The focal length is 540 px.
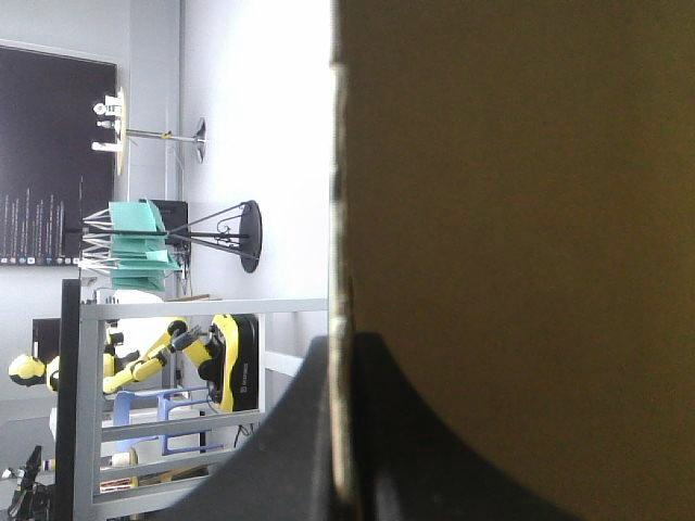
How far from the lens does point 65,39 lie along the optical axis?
14.471ft

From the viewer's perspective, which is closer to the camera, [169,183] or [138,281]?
[138,281]

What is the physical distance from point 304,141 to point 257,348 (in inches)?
46.74

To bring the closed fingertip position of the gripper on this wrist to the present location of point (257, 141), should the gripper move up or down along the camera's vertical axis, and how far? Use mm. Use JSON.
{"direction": "up", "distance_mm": 624}

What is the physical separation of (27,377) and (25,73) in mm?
2550

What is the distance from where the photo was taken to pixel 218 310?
184.8cm

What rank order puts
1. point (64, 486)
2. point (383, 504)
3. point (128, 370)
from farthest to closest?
point (128, 370) → point (64, 486) → point (383, 504)

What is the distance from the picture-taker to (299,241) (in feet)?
9.053

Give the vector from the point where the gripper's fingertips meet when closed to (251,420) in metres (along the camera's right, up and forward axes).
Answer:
(-0.462, -0.916, 2.606)

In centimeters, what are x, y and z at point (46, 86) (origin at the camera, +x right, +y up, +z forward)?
(-237.2, 118.3, 434.3)

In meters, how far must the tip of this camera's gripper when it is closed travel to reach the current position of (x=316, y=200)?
2.503

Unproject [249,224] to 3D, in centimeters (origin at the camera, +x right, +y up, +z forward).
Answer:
(-60.4, 6.2, 346.9)

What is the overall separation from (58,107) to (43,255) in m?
1.199

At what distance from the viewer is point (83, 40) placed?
14.674 feet

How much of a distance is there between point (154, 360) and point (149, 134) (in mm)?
2525

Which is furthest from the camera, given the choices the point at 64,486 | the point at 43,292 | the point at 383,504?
the point at 43,292

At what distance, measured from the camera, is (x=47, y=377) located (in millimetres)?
3006

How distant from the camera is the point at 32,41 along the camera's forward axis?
430.0 centimetres

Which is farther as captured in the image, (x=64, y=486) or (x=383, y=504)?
(x=64, y=486)

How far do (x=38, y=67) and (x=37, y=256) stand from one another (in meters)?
1.507

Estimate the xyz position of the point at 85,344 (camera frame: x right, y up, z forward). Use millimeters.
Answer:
(-718, -310, 1511)

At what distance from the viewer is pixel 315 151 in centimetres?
265.6

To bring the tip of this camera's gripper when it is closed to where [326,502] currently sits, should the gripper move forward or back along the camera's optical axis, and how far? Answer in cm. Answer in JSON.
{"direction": "back", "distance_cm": 5.7}

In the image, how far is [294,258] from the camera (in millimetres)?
2783

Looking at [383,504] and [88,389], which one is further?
[88,389]

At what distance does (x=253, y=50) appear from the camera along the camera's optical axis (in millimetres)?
3631

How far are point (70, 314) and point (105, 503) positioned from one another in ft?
1.801
